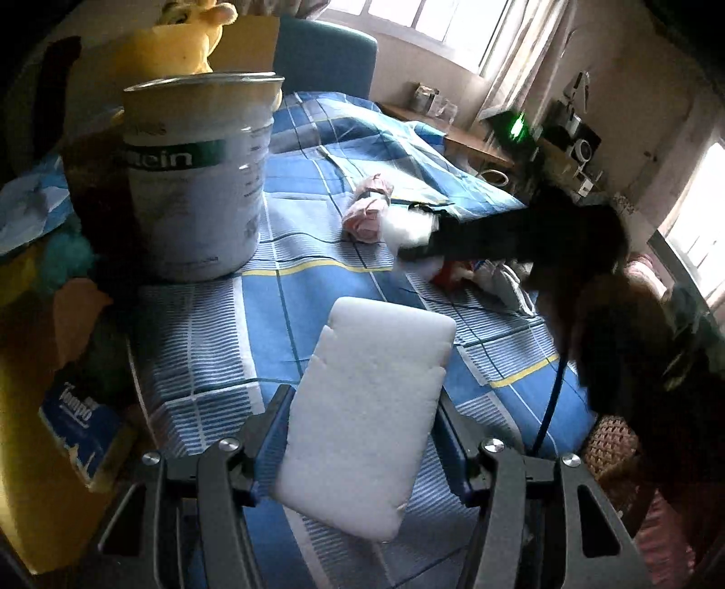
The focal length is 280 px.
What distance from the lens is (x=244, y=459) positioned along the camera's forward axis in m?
0.070

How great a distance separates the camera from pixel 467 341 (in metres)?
0.252

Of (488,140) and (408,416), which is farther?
(488,140)

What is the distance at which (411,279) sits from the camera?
0.292 m

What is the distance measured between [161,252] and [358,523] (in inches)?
8.97

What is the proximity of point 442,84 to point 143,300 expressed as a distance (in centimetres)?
165.9

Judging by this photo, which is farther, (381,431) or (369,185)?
(369,185)

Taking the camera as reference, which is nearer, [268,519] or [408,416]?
[408,416]

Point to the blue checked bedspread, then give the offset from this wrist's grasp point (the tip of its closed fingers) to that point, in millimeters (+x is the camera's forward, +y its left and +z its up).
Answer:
[317,253], offset (138, 41, 96)

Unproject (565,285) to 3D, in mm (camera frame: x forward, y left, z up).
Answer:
(137, -127, 19)

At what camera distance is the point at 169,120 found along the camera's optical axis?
10.5 centimetres

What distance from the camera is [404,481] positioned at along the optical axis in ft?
0.269

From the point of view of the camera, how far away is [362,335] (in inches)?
4.47

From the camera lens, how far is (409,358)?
10.5cm

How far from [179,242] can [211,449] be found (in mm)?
174

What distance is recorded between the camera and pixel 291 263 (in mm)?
255

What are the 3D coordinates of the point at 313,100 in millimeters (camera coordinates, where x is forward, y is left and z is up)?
(576, 125, 581)

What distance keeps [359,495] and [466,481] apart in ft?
0.124
